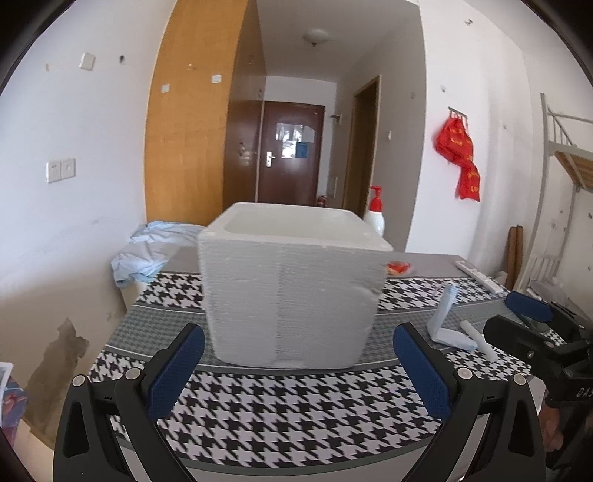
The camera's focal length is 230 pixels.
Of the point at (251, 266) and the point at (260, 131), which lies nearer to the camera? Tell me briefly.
The point at (251, 266) is closer to the camera.
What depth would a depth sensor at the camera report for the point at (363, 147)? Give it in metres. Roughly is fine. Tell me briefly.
About 2.58 m.
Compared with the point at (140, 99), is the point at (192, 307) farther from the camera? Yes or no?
No.
